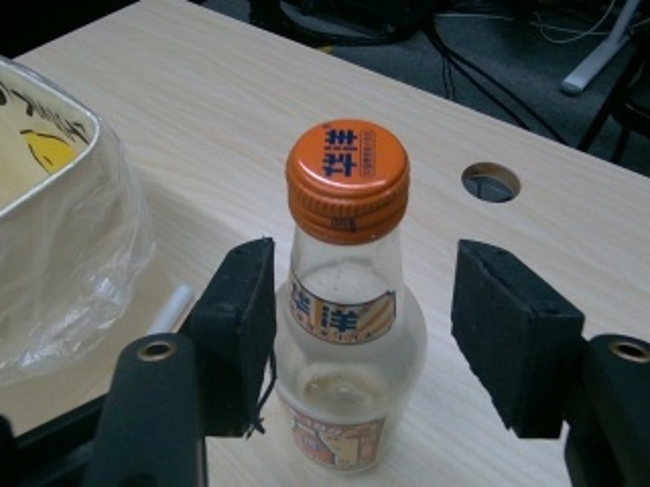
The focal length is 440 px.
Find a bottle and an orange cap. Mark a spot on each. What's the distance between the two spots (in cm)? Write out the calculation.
Bottle: at (350, 313), depth ≈ 12.0 cm
Orange cap: at (346, 167), depth ≈ 9.4 cm
Difference across the image ≈ 3.5 cm
Depth difference = 12.0 - 9.4 = 2.6 cm
Straight-line distance = √(difference across the image² + depth difference²) = √(3.5² + 2.6²) = 4.4 cm
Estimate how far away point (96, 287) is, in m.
0.227
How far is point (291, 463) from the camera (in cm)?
24.9
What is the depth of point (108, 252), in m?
0.227
